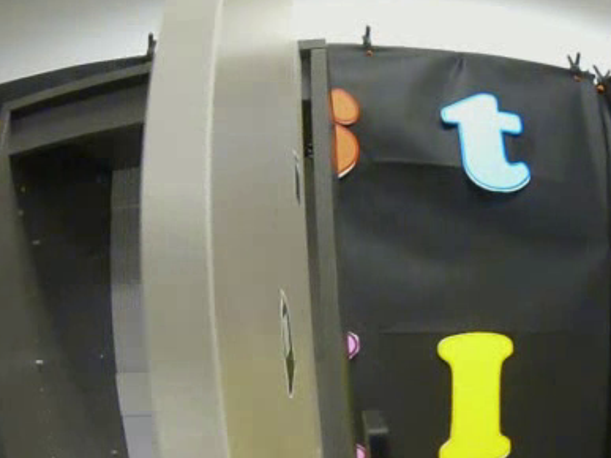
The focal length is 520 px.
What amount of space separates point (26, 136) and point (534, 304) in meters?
0.972

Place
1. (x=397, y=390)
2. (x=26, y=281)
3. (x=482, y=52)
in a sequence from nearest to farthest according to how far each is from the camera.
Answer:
(x=26, y=281) < (x=397, y=390) < (x=482, y=52)

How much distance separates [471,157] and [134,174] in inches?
26.44

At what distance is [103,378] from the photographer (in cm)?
70.5

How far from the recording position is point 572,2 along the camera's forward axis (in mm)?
1241

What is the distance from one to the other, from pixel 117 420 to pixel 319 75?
0.622 meters

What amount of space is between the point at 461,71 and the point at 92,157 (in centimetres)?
83.2

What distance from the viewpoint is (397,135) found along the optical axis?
108.3 centimetres

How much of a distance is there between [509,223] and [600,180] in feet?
0.934

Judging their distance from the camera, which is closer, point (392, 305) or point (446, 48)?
point (392, 305)

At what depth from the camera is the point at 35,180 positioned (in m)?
0.596

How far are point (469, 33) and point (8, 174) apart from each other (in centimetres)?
108.9

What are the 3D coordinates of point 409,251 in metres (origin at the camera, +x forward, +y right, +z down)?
(1.019, 0.205, 0.049)

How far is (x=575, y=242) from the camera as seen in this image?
1.034m

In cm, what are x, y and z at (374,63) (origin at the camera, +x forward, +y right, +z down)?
(113.4, 13.8, -44.3)

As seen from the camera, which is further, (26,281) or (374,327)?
(374,327)

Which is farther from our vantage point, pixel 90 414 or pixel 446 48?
pixel 446 48

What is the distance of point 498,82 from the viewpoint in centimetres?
113.3

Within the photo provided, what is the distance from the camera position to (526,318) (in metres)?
0.989

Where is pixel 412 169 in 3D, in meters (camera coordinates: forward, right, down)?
(1.063, 0.215, -0.147)

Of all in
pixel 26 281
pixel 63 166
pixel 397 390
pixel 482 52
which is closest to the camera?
pixel 26 281

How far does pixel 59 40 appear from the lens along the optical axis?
3.698ft

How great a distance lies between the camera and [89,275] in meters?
0.721
